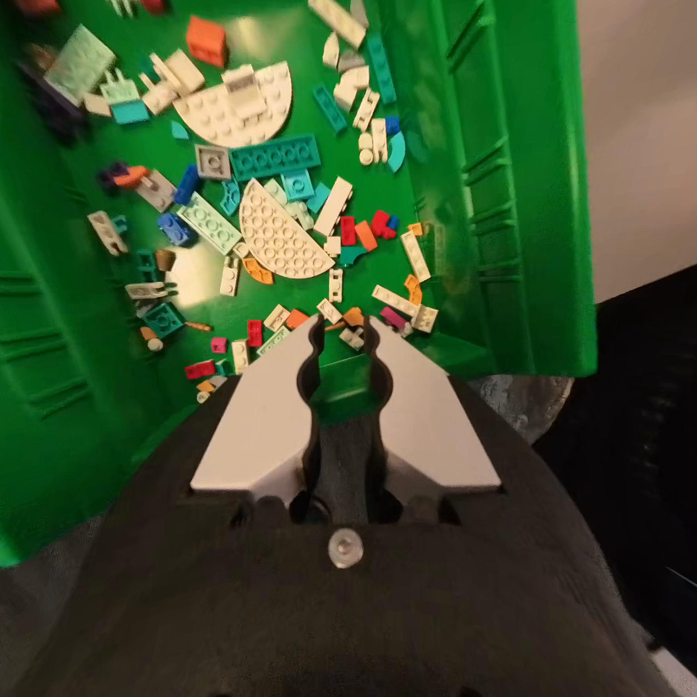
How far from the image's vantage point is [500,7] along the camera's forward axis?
0.100 m

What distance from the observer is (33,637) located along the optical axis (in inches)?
37.44

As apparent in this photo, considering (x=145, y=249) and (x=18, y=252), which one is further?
(x=145, y=249)

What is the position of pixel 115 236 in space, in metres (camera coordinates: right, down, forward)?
(-0.126, -0.061, 0.158)

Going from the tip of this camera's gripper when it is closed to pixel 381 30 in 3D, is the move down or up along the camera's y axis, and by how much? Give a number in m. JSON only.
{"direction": "up", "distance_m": 0.162}

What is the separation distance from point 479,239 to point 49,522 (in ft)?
0.684

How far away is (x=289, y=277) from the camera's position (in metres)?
0.177

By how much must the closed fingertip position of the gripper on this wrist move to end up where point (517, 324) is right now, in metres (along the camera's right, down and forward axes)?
(0.078, 0.004, -0.017)

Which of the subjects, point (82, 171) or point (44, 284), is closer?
point (44, 284)

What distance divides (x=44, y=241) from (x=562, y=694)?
0.204m

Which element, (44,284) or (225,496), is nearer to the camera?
(225,496)

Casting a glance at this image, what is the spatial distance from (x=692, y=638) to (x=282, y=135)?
1.484ft

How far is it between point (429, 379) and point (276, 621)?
7.0 centimetres

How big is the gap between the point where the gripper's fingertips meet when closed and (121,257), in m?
0.134

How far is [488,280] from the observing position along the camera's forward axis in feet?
0.470

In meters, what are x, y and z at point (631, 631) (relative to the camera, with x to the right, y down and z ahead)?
(0.043, 0.043, 0.045)

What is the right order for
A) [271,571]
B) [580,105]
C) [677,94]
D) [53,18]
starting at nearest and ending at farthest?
1. [271,571]
2. [580,105]
3. [53,18]
4. [677,94]

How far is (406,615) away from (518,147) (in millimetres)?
143

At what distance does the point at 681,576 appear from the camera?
0.728ft

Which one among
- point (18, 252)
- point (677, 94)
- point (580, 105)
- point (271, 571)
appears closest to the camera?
point (271, 571)

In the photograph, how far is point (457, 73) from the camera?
126 mm

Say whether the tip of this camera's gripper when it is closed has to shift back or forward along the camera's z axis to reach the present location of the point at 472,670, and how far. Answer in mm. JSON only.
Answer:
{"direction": "back", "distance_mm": 114}

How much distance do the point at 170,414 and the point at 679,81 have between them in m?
0.400

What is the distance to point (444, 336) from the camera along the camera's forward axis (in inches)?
7.64

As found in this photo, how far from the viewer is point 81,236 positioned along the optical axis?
0.488 feet

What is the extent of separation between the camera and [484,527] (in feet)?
0.186

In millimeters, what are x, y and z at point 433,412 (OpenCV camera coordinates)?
(24, 18, 82)
